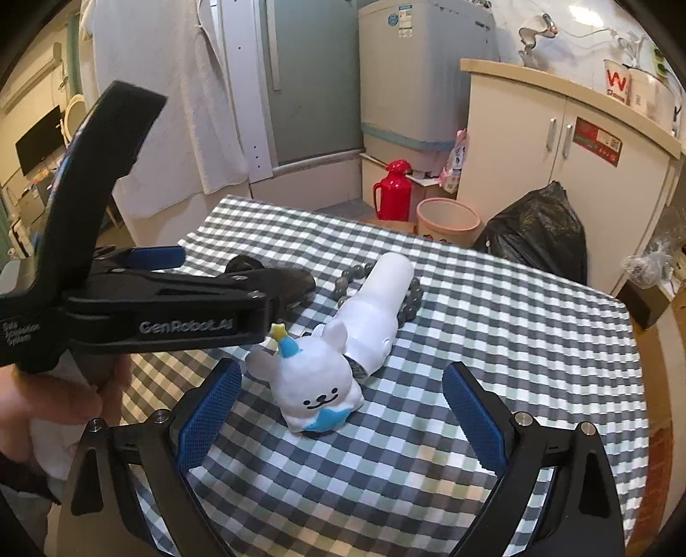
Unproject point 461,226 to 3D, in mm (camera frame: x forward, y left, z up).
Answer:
(888, -437, 224)

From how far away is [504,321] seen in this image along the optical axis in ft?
0.66

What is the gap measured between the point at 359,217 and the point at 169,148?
95.1 cm

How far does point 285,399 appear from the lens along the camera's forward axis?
4.88 inches

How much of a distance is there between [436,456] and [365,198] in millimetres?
1396

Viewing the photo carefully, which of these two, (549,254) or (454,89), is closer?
(549,254)

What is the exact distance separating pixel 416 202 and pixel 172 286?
1.03m

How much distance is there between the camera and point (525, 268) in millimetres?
237

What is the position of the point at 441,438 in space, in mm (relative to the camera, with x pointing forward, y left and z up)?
(139, -62, -94)

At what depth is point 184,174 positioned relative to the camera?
0.88 meters

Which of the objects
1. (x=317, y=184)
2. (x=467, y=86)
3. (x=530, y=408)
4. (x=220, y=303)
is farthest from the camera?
(x=317, y=184)

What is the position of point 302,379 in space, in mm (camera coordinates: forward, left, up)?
(121, 19, -44)

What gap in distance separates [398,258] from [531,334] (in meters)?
0.14

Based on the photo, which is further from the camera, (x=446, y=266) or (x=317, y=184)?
(x=317, y=184)

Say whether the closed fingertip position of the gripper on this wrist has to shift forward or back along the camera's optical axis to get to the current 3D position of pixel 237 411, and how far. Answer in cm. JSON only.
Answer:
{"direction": "forward", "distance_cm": 2.8}

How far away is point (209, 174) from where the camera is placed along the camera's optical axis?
91.4cm

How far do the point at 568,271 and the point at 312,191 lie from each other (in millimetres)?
1172

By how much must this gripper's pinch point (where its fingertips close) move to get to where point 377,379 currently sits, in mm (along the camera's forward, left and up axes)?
(43, -22, -26)

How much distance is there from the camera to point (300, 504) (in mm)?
114

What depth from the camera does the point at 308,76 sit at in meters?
0.89

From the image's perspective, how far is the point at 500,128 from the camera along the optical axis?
613 millimetres

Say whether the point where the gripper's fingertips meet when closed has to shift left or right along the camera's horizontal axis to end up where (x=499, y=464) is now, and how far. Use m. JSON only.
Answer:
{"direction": "right", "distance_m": 0.046}

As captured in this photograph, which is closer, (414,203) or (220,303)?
(220,303)

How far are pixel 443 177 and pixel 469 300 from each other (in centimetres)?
87.3

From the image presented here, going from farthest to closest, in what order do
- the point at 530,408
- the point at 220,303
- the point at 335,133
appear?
the point at 335,133
the point at 530,408
the point at 220,303

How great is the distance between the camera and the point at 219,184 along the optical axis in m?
0.97

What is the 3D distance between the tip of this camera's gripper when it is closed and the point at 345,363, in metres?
0.008
